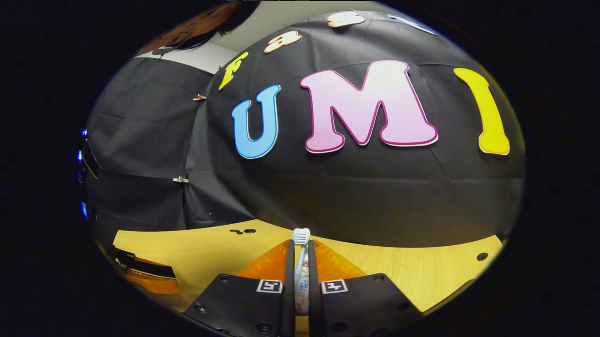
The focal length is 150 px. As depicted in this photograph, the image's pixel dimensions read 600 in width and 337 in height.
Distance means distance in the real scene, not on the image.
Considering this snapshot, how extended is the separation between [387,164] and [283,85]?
460 mm

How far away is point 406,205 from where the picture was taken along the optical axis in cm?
29.6

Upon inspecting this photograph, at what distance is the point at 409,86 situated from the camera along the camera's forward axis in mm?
241

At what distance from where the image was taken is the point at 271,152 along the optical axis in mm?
530

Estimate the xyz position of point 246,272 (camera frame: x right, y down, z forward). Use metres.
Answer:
(-0.035, 0.073, 0.072)

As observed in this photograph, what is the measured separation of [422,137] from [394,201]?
0.619ft

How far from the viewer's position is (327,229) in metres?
0.473

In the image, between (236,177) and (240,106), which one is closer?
(240,106)

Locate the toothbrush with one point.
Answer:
(301, 240)

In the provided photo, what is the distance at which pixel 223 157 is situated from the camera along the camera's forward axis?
0.753 meters

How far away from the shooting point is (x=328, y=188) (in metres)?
0.427

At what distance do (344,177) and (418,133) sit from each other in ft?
0.765

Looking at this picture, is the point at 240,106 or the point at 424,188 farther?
the point at 240,106

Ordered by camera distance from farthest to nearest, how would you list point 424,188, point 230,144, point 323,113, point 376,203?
1. point 230,144
2. point 323,113
3. point 376,203
4. point 424,188

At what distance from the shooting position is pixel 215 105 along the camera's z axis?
78.3 centimetres

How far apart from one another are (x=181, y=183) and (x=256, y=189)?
645 millimetres

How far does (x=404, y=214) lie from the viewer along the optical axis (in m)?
0.302

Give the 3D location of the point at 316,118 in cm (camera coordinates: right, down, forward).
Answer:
(4.6, -17.7, 40.5)
